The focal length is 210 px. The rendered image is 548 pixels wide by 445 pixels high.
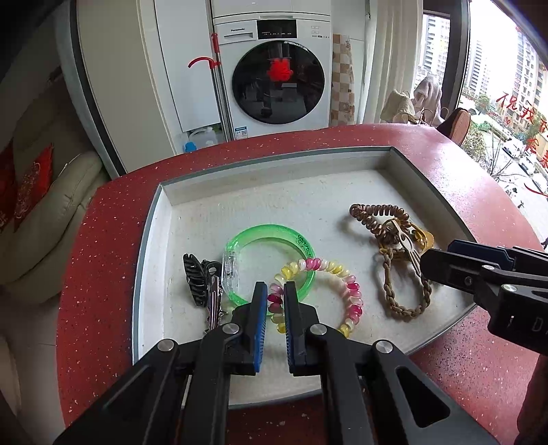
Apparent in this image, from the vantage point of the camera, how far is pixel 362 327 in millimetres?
135

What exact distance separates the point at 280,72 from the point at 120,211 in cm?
102.6

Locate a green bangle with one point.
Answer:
(270, 236)

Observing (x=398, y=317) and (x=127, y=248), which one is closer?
(x=398, y=317)

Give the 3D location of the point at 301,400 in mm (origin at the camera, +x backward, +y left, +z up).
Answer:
(-109, -17, -112)

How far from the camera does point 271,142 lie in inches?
12.35

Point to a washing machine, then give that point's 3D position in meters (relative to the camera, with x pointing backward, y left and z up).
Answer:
[277,72], at (-0.843, -0.007, 0.821)

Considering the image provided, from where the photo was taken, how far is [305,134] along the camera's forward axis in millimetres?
326

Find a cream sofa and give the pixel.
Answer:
(41, 205)

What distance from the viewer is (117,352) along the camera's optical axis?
0.127 metres

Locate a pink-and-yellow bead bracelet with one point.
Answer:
(342,274)

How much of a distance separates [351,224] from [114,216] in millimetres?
307

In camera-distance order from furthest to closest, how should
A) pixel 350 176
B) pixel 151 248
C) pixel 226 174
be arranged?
1. pixel 350 176
2. pixel 226 174
3. pixel 151 248

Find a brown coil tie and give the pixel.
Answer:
[376,212]

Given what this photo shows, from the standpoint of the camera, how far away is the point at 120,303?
15.7 centimetres

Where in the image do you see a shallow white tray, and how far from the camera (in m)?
(260, 205), 0.216 m

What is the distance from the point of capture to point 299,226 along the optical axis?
0.196 metres

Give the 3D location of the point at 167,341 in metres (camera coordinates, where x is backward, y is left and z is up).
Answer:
(-0.068, 0.043, -0.043)

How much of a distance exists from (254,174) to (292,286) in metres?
0.148

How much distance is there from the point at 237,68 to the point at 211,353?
1.123m

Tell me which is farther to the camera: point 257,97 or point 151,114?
point 257,97

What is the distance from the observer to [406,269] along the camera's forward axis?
0.521 feet

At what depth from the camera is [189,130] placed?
3.323ft
